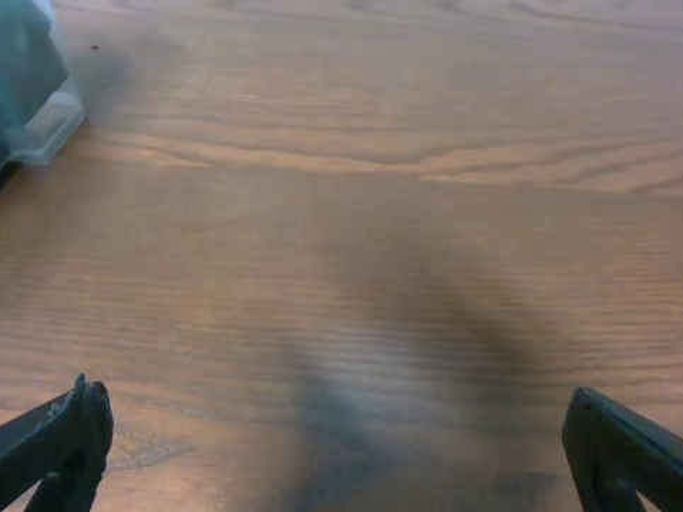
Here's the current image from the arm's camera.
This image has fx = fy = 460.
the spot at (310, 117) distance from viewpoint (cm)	35
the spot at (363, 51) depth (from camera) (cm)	41
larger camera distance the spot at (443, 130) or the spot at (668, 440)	spot at (443, 130)
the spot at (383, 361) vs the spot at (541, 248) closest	spot at (383, 361)
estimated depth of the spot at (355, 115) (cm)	35
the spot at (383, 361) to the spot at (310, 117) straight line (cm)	20
